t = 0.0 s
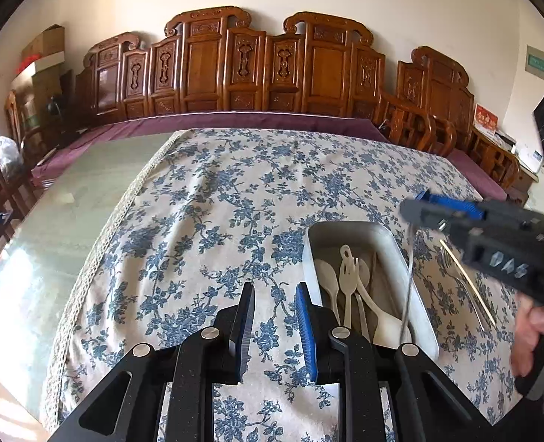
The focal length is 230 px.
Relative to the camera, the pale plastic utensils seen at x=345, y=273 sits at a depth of 28 centimetres.
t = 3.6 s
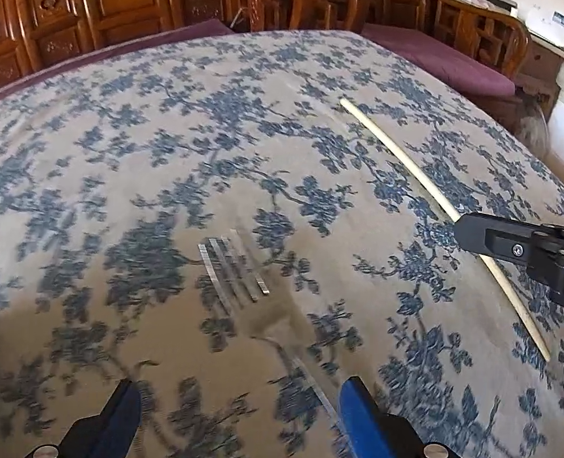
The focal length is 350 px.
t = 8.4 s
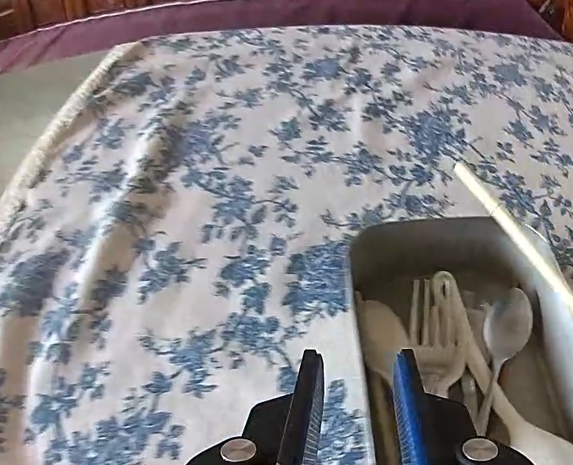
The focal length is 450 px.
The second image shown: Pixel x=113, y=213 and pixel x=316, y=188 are 14 centimetres apart.
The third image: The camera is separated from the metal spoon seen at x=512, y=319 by 24 centimetres.
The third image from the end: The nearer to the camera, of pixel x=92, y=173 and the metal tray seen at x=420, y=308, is the metal tray seen at x=420, y=308.
